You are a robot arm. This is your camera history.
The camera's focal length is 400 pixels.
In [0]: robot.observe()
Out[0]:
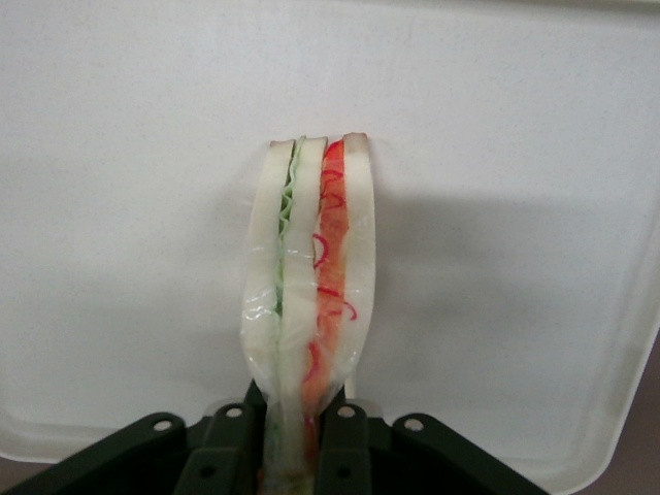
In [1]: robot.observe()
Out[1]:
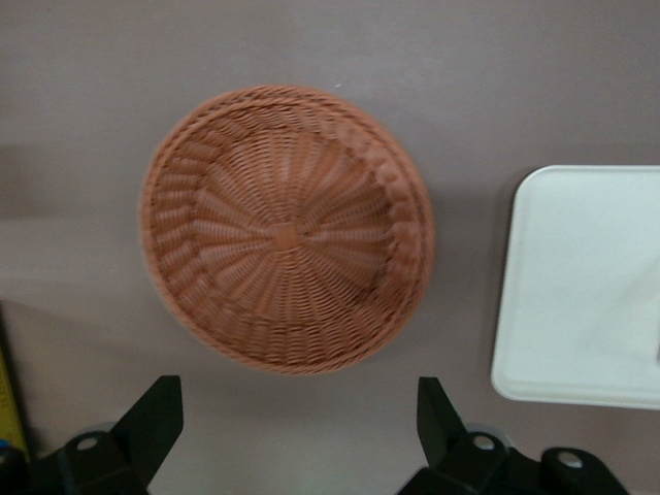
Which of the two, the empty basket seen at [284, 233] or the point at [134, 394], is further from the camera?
the point at [134, 394]
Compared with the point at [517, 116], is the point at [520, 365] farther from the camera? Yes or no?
yes
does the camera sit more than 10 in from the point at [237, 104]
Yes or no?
yes
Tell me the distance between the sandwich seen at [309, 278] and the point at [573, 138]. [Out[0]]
about 5.7 in
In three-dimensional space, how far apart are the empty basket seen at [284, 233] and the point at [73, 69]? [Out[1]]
about 11.0 in
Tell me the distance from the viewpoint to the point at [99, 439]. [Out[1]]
about 4.2 in
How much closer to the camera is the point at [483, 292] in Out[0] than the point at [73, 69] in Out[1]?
8.1 in
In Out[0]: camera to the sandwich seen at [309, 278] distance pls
about 5.4 in
